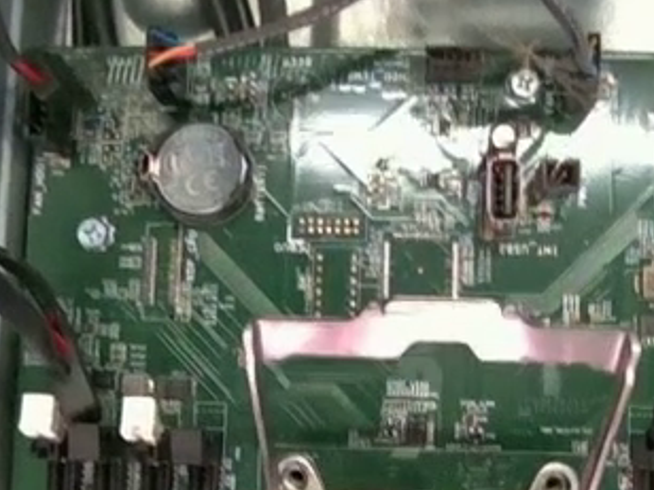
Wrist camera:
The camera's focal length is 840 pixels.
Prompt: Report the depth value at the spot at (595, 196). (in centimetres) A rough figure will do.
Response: around 18 centimetres

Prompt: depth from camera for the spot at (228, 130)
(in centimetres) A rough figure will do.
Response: around 19 centimetres

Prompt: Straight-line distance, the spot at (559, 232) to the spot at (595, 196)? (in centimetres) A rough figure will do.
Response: around 1 centimetre

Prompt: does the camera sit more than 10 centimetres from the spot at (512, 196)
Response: yes

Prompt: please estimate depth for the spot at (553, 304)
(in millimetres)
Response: around 179 millimetres

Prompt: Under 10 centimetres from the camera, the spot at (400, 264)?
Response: no

